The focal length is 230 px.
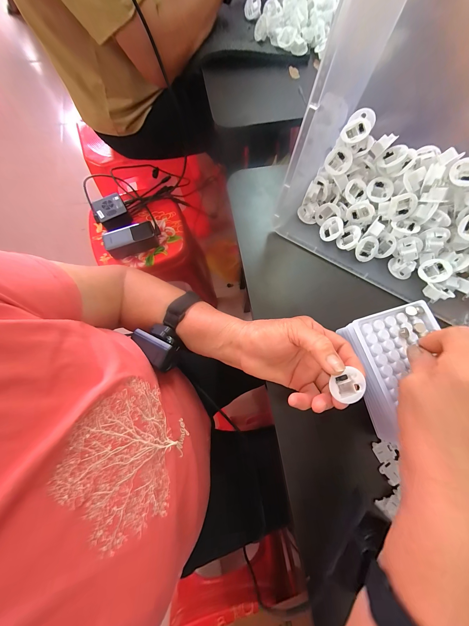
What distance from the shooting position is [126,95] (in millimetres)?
580

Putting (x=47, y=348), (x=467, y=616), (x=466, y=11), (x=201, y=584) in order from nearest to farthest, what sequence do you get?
(x=467, y=616) → (x=47, y=348) → (x=466, y=11) → (x=201, y=584)

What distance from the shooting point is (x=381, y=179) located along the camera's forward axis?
313 mm

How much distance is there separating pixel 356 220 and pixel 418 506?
1.013 feet

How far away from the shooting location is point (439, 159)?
11.18 inches

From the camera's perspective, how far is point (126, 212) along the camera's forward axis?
0.65 m

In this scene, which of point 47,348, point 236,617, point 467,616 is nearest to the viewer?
point 467,616

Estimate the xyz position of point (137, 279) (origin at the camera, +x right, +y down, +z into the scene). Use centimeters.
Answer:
(-14.2, -5.0, 34.2)

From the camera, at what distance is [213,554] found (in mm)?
388

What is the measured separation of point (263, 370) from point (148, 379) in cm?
12.9

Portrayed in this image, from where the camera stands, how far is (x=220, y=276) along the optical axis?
0.98m

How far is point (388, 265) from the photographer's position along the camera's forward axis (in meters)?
0.32

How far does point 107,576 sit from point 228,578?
555 mm

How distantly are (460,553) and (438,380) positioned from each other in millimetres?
98

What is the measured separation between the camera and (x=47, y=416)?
0.18 metres

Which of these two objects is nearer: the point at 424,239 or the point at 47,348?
the point at 47,348

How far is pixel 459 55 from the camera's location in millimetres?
238

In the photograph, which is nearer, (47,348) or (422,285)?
(47,348)

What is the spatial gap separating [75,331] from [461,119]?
483 mm

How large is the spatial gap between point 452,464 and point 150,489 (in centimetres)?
23.9

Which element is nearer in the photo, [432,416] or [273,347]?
[432,416]

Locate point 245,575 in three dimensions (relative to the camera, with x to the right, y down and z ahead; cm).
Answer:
(2.4, 59.6, 53.0)

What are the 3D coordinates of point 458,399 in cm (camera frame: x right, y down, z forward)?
(14.8, 5.7, 15.3)
